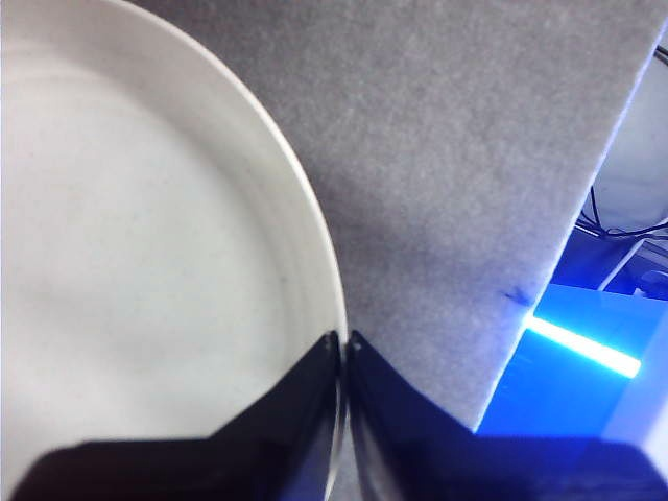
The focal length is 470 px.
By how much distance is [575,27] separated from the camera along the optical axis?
152 mm

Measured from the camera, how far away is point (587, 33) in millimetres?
152

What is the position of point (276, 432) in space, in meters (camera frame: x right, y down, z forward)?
(-0.011, 0.031, 0.080)

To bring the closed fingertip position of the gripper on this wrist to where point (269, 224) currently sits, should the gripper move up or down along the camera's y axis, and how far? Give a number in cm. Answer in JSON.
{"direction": "up", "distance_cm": 3.5}

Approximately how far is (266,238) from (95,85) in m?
0.072

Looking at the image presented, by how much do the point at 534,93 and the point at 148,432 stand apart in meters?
0.175

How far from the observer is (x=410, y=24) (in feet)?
0.512

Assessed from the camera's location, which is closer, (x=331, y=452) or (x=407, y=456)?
(x=407, y=456)

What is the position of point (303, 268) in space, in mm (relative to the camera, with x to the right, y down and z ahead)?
(-12, 5, 148)

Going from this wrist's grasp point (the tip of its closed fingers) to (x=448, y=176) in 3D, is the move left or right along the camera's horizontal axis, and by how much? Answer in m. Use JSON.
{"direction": "right", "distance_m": 0.036}

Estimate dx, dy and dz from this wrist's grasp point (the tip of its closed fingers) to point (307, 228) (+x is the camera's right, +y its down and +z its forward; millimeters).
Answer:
(-10, -34, 6)

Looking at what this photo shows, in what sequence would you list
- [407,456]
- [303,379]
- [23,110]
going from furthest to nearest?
1. [23,110]
2. [303,379]
3. [407,456]

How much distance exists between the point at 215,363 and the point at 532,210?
11.9 cm

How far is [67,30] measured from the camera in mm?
138

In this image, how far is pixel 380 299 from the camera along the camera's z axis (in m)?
0.162

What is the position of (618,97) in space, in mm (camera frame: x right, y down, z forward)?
(88, -49, 153)

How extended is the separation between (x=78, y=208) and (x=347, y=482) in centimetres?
13.5

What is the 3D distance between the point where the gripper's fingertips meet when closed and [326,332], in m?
0.009

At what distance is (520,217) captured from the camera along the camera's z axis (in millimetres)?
157

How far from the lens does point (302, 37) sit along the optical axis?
6.26 inches

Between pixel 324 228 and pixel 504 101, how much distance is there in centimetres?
7.5

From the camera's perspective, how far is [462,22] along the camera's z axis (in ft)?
0.508

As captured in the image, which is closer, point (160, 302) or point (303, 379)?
point (303, 379)

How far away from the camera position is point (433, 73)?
157mm

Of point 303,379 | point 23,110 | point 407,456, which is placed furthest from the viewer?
point 23,110

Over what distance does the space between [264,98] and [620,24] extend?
0.117m

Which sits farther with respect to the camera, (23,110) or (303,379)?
(23,110)
